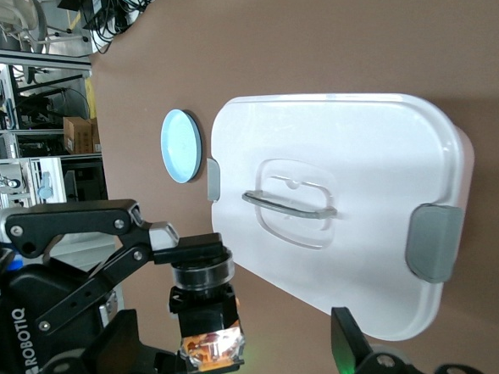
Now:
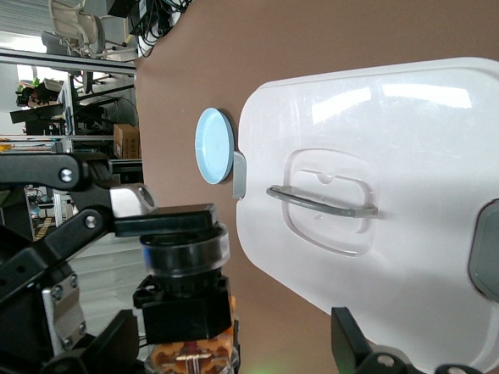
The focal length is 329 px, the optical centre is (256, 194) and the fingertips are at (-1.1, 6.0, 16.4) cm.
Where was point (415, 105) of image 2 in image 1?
[364, 129]
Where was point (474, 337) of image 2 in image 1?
[411, 306]
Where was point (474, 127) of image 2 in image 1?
[407, 149]
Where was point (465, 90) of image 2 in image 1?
[399, 120]
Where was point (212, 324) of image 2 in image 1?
[226, 320]
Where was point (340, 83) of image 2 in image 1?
[303, 105]
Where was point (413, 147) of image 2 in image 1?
[363, 162]
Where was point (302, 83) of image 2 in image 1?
[270, 102]
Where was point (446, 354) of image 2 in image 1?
[390, 320]
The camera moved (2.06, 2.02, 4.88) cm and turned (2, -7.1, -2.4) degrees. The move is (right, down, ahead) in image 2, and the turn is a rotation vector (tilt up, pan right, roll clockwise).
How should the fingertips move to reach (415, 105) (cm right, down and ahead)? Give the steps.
In image 1: (364, 129)
Lens distortion: small
With the camera's turn undone = (364, 129) rotated by (-2, 7.1, 2.4) degrees = (413, 144)
Shift in y = 144 − 105 = 39 px
Pixels from centre = 144 − 194 = -50 px
Depth = (focal length × move down − pixels from centre × move ahead) / shift = (329 × 2.02 − (-50) × 4.88) / 39 = (664.58 − (-244)) / 39 = 908.58 / 39 = 23.3 cm
Right of the camera ≈ 11.4 cm
Down from the camera ≈ -6.4 cm
From the fingertips = (right, down, depth) − fingertips = (11.4, -6.4, 23.3) − (-1.1, 6.0, 16.4) = (12.5, -12.4, 6.9) cm
Is that point where the fingertips would close? no
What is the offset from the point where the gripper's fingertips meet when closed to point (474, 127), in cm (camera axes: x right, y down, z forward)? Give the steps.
In image 1: (407, 149)
Lens distortion: small
With the camera's turn undone = (407, 149) rotated by (-2, 7.1, 2.4) degrees = (461, 166)
Shift in y = 166 − 127 = 39 px
Pixels from centre = 166 − 194 = -28 px
Depth = (focal length × move down − pixels from centre × move ahead) / shift = (329 × 2.02 − (-28) × 4.88) / 39 = (664.58 − (-136.64)) / 39 = 801.22 / 39 = 20.5 cm
Right of the camera ≈ 13.8 cm
Down from the camera ≈ -4.3 cm
From the fingertips = (right, down, depth) − fingertips = (13.8, -4.3, 20.5) − (-1.1, 6.0, 16.4) = (14.9, -10.3, 4.1) cm
Is that point where the fingertips would close? no
